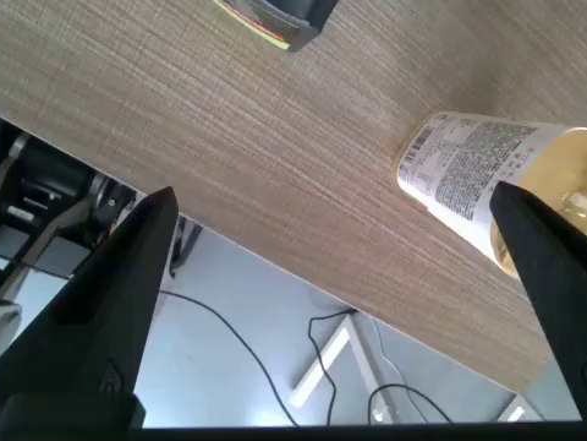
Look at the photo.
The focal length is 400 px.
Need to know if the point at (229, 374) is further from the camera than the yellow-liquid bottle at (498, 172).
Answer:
yes
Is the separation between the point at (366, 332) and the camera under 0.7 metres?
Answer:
no
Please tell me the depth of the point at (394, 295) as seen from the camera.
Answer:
Estimated at 296 millimetres.
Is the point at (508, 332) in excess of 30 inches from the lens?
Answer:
no
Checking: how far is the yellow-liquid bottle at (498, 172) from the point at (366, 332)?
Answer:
Best guess: 1064 millimetres.
